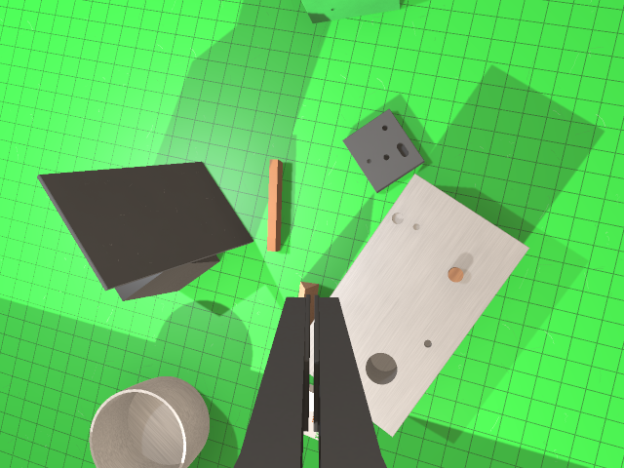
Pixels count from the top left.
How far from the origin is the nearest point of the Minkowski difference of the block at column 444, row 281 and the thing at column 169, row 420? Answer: Around 13 cm.
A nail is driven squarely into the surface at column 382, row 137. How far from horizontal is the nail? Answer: Around 90°.
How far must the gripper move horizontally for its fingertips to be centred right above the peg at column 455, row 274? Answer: Around 5 cm.
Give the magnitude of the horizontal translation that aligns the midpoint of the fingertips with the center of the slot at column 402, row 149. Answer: Around 12 cm.
